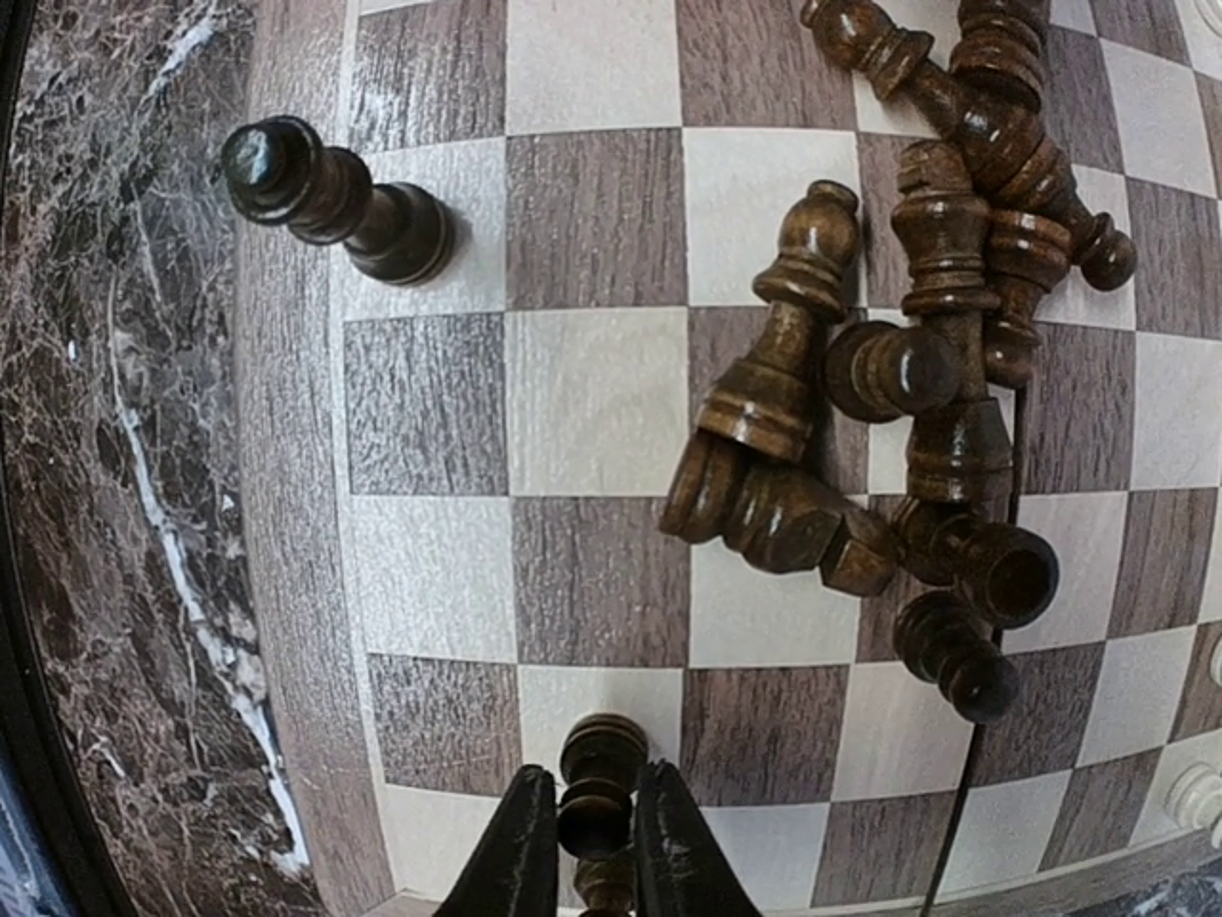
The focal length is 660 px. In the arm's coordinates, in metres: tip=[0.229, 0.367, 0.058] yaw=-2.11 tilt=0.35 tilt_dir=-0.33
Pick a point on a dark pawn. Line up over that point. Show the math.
Dark pawn: at (294, 182)
Spot straight below the gripper: (595, 791)
Error right in the picture ≈ -0.031 m
Error up in the picture ≈ 0.085 m
Picture right, in the arm's axes = (cos(yaw), sin(yaw)) = (cos(-2.11), sin(-2.11)) = (-0.513, -0.858)
Picture up, in the arm's axes = (-sin(yaw), cos(yaw)) = (0.858, -0.513)
Move = error right * picture right + error up * picture up = -0.031 * (-0.513, -0.858) + 0.085 * (0.858, -0.513) = (0.089, -0.017) m
Goal = tip + move = (0.229, 0.367) + (0.089, -0.017) = (0.318, 0.350) m
Length of the move = sqrt(0.089^2 + (-0.017)^2) = 0.091 m
Lined up before moving (within 0.02 m)? 0.091 >= 0.02, so no
